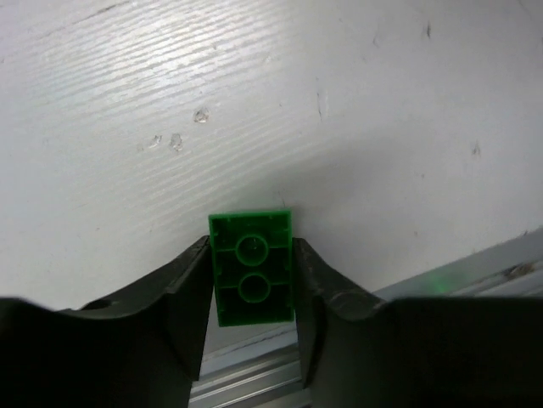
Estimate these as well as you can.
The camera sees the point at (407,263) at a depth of 16.1 centimeters.
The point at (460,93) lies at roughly 14.3 centimeters from the camera.
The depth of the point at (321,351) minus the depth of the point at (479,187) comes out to -9.2 centimeters.
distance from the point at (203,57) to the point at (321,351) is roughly 11.7 centimeters
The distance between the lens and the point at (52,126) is 13.5 centimeters.
